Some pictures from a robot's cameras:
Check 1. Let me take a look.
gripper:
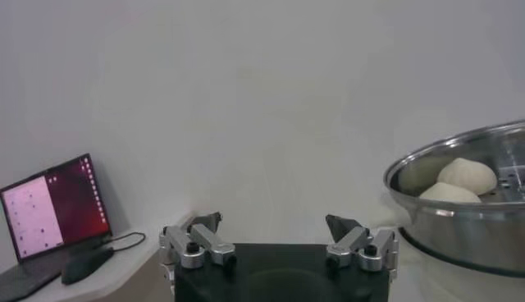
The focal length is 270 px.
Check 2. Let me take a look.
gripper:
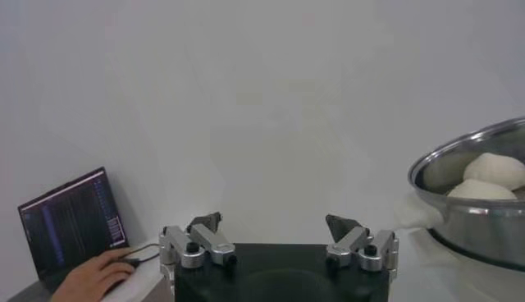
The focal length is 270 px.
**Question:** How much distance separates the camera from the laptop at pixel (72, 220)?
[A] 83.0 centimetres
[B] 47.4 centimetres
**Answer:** [A]

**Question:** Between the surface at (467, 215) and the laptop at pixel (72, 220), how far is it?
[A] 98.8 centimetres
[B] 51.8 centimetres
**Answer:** [A]

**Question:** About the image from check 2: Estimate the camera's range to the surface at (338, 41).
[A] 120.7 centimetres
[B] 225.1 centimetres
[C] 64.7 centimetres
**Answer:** [C]

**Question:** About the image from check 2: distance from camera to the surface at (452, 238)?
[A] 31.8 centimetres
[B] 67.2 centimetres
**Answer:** [A]

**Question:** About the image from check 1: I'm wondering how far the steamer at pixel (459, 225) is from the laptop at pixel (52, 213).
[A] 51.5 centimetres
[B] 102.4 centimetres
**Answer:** [B]

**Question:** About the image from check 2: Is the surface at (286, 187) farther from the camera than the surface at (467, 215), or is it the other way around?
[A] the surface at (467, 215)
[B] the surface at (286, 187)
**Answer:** [B]

